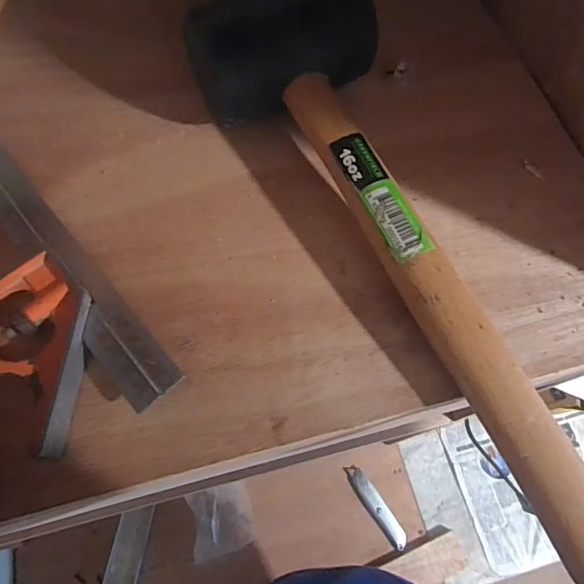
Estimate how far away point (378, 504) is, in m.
0.796
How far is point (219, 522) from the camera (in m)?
0.779
